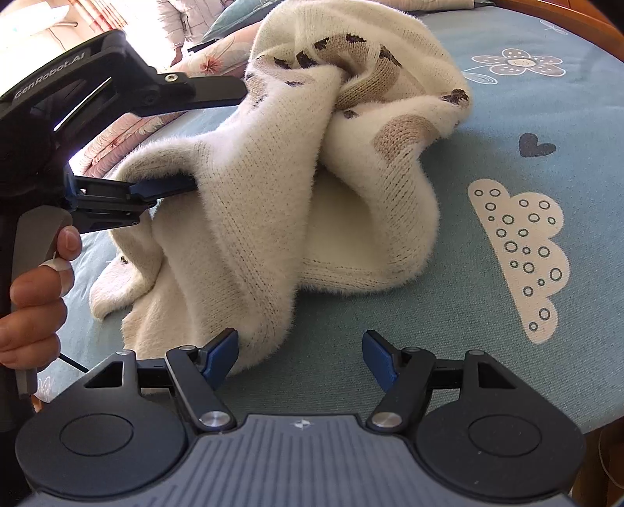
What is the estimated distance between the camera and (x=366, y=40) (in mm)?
161

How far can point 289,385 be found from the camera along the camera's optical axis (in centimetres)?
17.6

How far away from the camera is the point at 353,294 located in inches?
7.48

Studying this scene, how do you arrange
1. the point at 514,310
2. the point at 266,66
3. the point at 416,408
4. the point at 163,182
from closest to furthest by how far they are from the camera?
the point at 416,408, the point at 514,310, the point at 163,182, the point at 266,66

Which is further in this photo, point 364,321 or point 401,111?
point 364,321

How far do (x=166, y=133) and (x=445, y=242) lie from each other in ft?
3.144

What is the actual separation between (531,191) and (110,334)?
47.0 centimetres

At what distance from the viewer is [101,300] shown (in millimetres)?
326

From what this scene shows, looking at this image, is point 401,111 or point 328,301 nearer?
point 401,111

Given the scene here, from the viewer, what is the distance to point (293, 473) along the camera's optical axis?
42 millimetres

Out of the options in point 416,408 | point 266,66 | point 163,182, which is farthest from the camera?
point 266,66

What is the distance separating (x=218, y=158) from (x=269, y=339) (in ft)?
0.347

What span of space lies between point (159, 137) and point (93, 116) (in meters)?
0.971

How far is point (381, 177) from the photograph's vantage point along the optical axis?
0.491 ft

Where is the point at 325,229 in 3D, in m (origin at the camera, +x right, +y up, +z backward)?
(0.014, 0.024, -0.178)

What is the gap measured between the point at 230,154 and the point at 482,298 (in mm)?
167

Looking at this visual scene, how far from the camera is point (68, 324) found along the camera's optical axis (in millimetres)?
412

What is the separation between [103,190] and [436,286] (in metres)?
0.220

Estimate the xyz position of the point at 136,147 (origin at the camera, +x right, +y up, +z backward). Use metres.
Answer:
(-0.703, 0.515, -1.015)

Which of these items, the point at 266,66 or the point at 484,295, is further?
the point at 266,66

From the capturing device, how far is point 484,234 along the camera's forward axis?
0.556ft

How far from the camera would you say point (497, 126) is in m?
0.210

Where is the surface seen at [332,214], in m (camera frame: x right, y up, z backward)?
(0.019, 0.034, -0.179)
